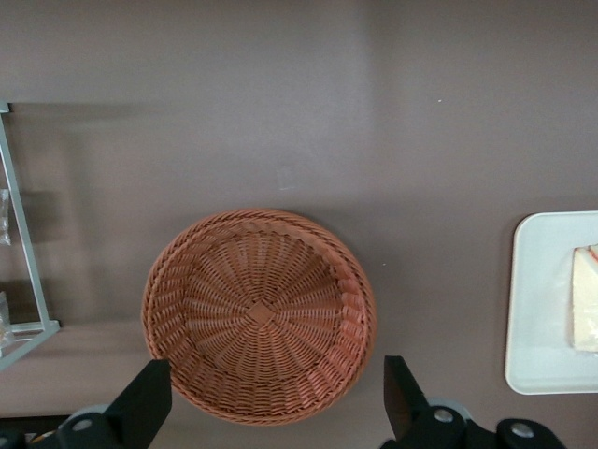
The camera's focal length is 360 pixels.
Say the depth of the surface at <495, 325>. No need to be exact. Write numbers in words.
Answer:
Fifty-two centimetres.
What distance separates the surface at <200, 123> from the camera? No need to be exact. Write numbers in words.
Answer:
Forty-seven centimetres.
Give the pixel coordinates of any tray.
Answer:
<533, 310>
